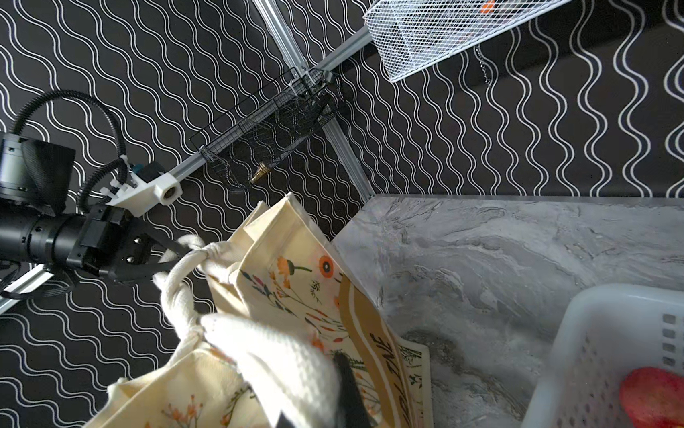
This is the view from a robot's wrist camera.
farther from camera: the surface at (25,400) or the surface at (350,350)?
the surface at (25,400)
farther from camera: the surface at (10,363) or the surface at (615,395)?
the surface at (10,363)
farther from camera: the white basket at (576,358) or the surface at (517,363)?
the surface at (517,363)
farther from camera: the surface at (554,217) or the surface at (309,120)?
the surface at (309,120)
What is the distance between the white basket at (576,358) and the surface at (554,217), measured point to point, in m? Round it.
0.30 m
